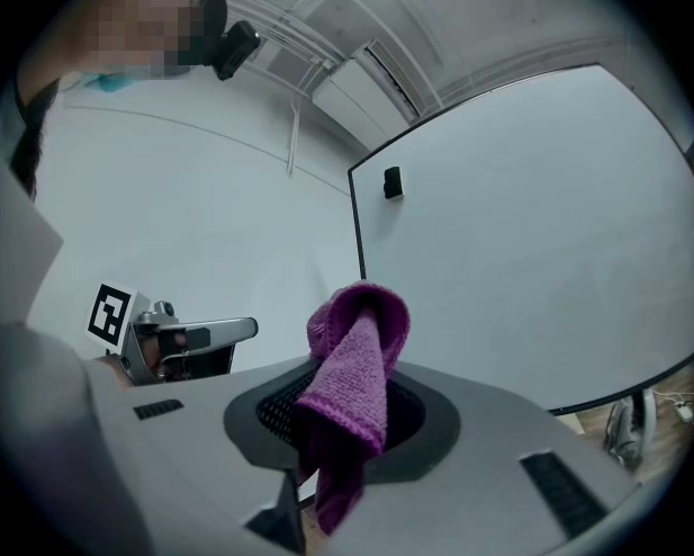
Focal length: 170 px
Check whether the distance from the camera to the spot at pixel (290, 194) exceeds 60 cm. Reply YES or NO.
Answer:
YES.
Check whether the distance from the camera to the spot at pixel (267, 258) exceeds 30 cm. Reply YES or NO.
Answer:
YES.
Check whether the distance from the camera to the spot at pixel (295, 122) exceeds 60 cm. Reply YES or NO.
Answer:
YES.
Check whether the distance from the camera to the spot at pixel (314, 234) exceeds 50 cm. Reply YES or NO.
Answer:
YES.
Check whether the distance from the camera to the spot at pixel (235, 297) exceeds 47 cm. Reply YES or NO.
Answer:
YES.
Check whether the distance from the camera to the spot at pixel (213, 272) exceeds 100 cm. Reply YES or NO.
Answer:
NO.
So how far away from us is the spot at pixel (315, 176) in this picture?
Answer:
117.3 cm.
